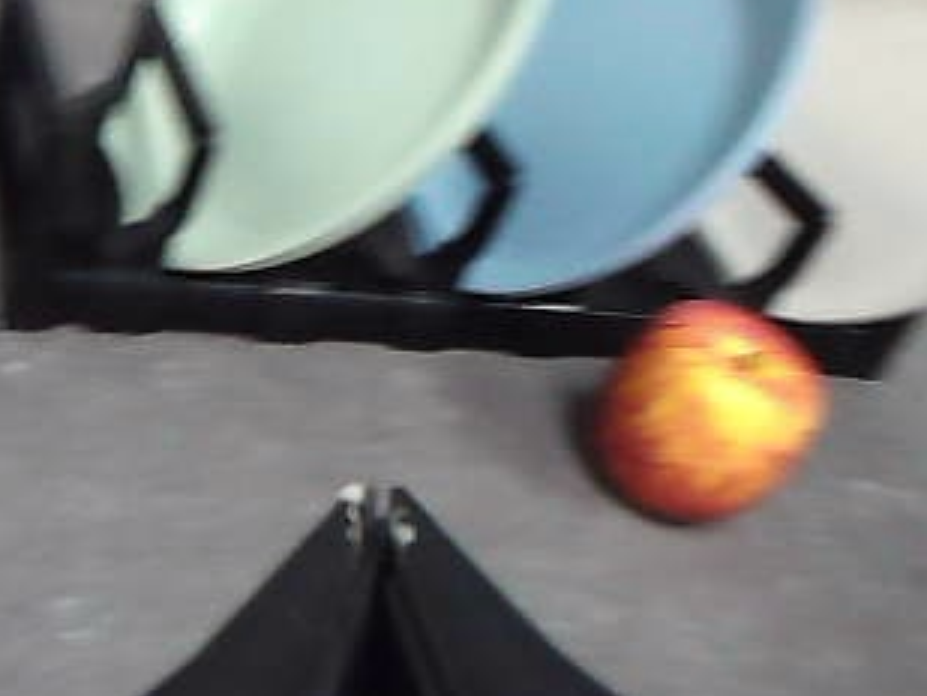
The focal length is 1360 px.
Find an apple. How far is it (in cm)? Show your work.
Location: (709, 409)
Edges: (635, 503), (775, 327)
Size in the image = √((775 - 635)² + (503 - 327)²) = 225 px
Physical size ≈ 7.9 cm
Depth = focal length × physical size / size in the image = 1360 × 7.9 / 225 = 47.8 cm
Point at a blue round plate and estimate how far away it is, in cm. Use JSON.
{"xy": [643, 100], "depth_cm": 51.8}
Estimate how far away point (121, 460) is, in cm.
41.3
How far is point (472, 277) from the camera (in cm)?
50.8
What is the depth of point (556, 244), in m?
0.502
